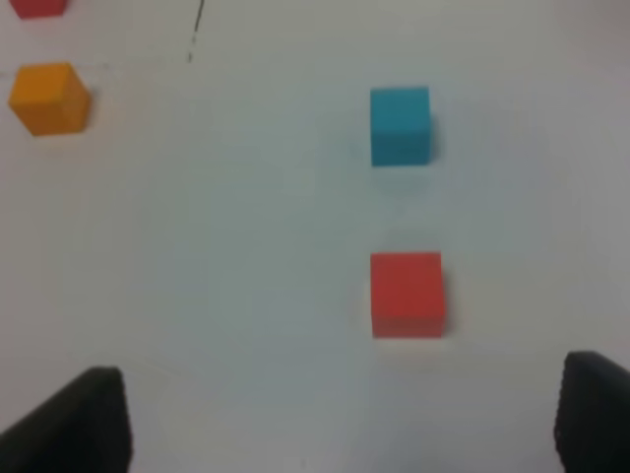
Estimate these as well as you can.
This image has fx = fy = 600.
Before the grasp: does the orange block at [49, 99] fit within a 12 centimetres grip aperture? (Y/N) Y
